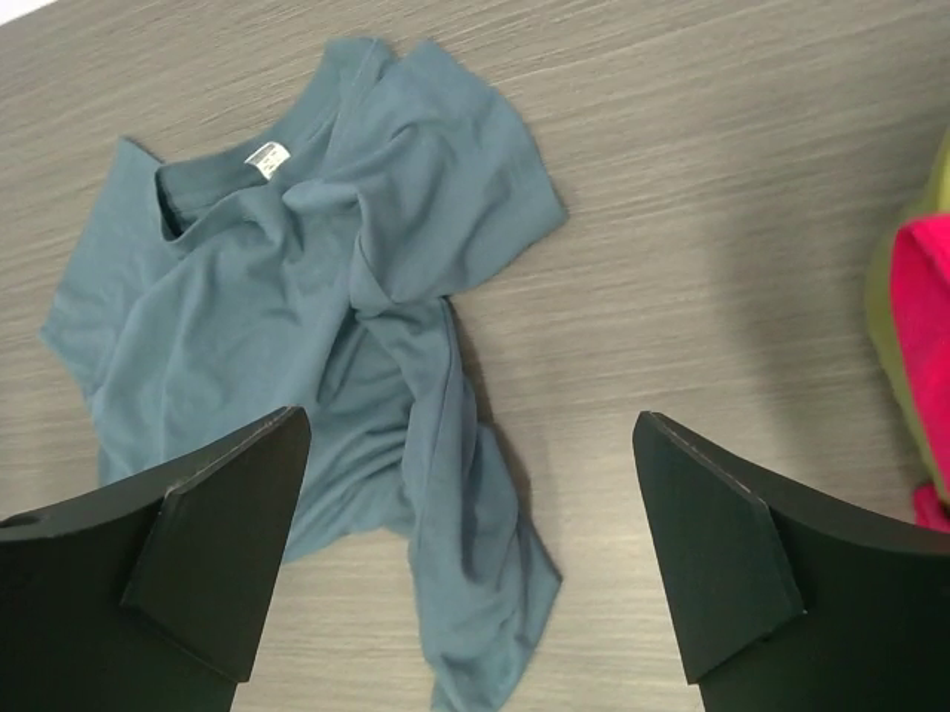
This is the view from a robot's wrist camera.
Question: I need the small white label at (x=272, y=155) at the sleeve at (x=456, y=193). Do I move it left or right in the picture?
Answer: right

Question: Quick one: in the image, is the sleeve at (x=456, y=193) right of the cloth at (x=226, y=295) or left of it?
Answer: right

Question: Does the small white label at (x=272, y=155) need to move down or up in the image so that it reaches the cloth at (x=226, y=295)?
Answer: down

